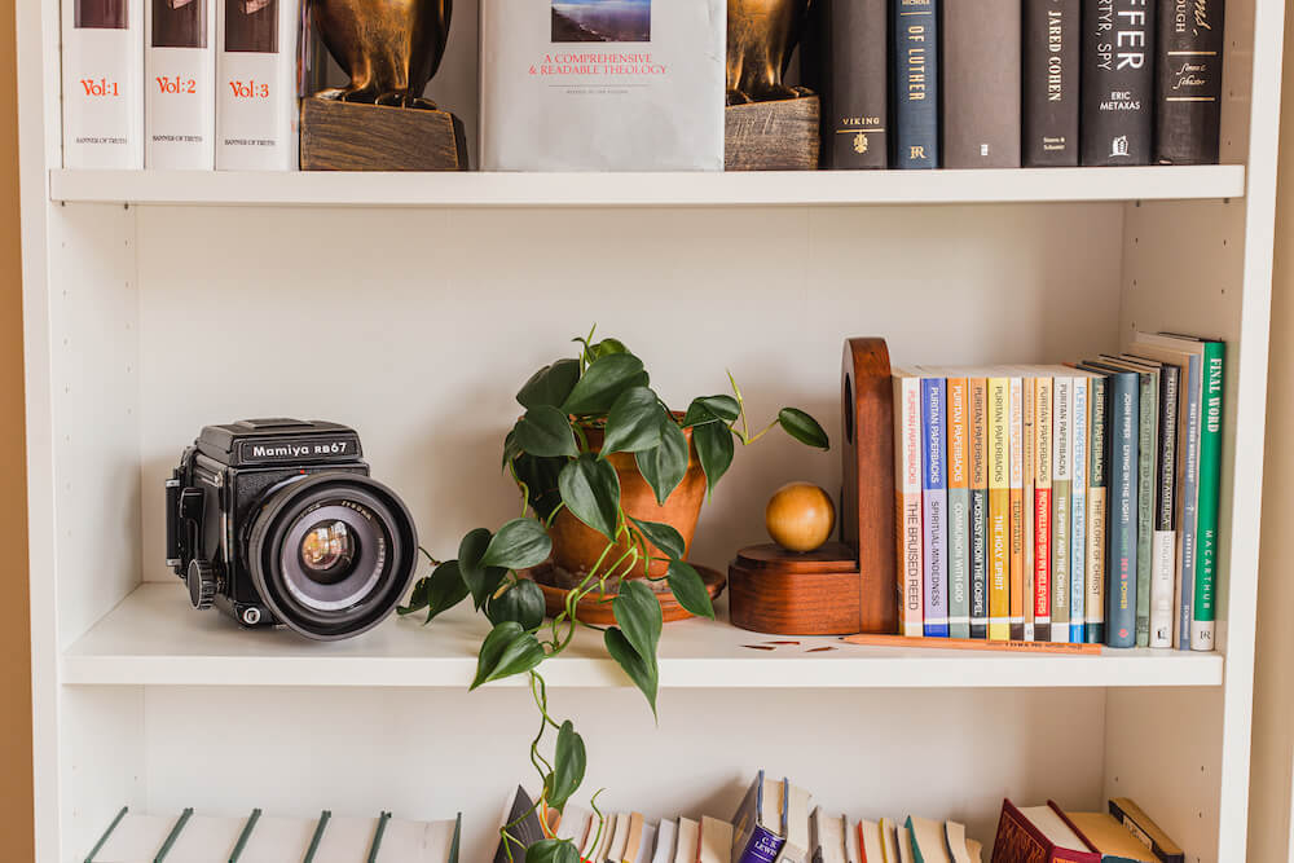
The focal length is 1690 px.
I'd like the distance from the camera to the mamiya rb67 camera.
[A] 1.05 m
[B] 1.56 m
A
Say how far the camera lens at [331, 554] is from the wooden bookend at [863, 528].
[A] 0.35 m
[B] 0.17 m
A
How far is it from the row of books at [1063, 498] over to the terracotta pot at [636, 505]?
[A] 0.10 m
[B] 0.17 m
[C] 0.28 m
C
